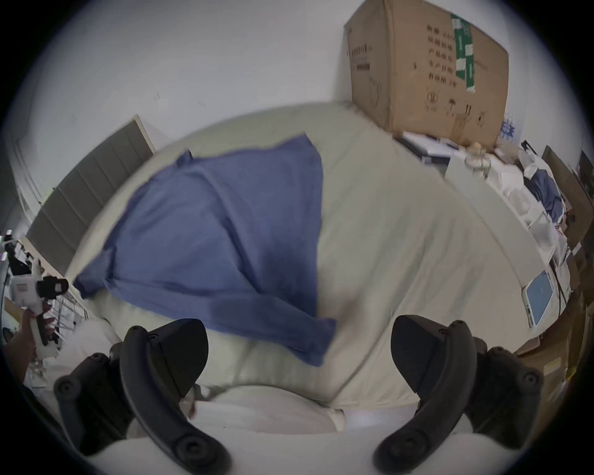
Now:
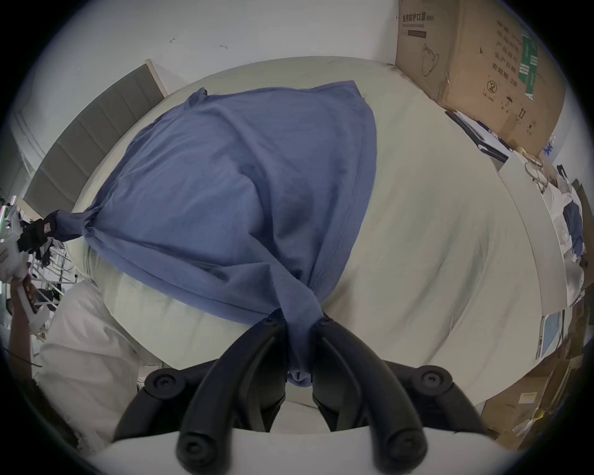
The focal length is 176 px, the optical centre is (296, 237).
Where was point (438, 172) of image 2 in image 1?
[372, 195]
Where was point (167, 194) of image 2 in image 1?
[168, 243]
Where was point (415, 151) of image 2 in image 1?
[353, 184]
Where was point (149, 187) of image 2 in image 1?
[153, 238]
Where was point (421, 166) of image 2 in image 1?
[357, 195]
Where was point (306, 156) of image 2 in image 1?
[267, 207]
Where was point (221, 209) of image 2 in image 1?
[210, 251]
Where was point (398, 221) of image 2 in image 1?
[334, 241]
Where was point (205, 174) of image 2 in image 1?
[197, 227]
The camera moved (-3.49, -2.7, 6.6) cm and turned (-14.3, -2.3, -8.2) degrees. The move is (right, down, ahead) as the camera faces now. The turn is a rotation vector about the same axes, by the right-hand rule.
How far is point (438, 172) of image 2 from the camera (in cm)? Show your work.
Match in image 1: (372, 195)
Lens distortion: too large to triangulate
Depth by eye ≈ 16.5 cm
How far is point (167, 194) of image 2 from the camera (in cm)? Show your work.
Match in image 1: (168, 243)
Lens distortion: too large to triangulate
Depth by eye ≈ 19.8 cm
